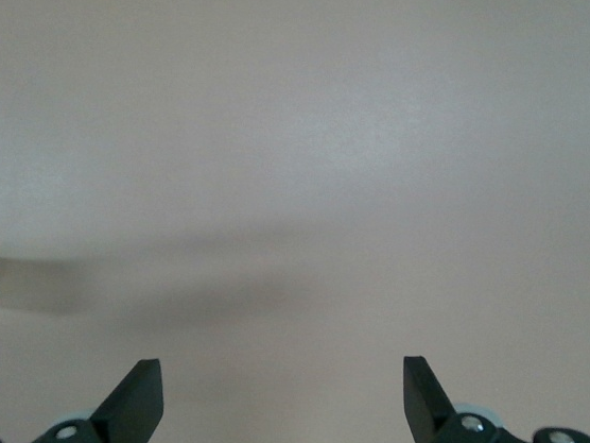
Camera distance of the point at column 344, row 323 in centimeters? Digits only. 61.4
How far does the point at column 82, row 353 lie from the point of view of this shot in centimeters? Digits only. 62.8
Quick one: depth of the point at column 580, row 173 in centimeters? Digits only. 57.9
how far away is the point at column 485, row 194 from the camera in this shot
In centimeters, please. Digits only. 58.7
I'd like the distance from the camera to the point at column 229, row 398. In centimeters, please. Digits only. 63.2
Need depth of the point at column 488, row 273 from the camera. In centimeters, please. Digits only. 60.1
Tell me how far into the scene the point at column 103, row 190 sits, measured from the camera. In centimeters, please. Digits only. 60.0
